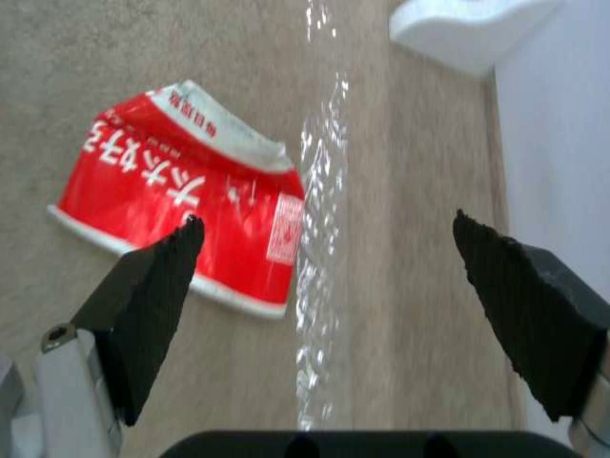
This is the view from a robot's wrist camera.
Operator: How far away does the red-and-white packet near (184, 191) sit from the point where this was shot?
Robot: Approximately 21.8 cm
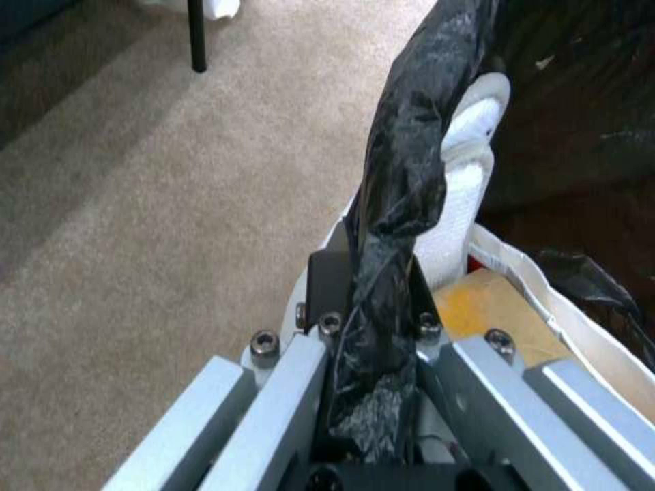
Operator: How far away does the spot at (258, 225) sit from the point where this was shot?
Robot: Approximately 49.2 cm
